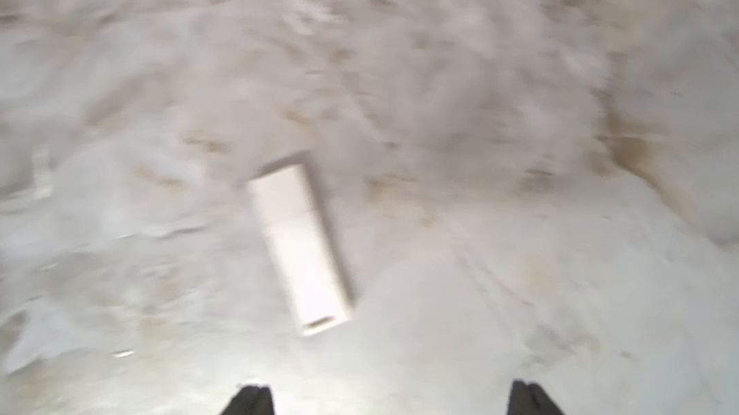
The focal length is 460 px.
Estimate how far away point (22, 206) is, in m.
0.165
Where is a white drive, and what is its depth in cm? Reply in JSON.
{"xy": [301, 246], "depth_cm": 17.1}
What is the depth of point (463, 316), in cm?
17.6
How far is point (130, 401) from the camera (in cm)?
16.9
